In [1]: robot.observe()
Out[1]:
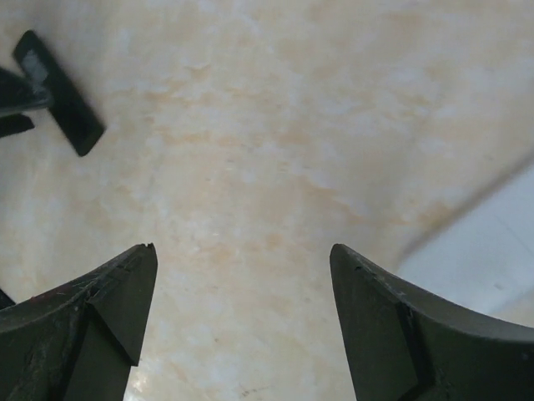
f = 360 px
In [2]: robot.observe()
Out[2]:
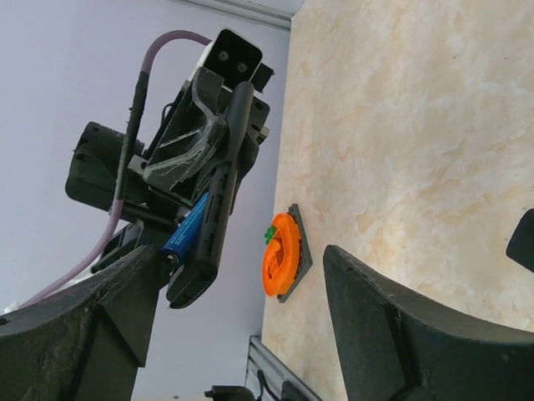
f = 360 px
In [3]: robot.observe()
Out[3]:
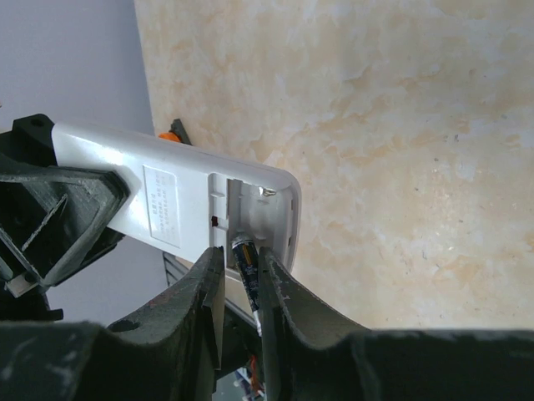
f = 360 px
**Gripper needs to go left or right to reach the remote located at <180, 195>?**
left

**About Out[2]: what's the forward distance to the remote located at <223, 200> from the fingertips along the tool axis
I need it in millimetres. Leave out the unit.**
21

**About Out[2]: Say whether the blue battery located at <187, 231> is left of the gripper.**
yes

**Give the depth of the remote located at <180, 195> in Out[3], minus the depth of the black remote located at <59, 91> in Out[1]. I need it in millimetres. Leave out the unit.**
-204

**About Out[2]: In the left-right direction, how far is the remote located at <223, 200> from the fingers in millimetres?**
7 left

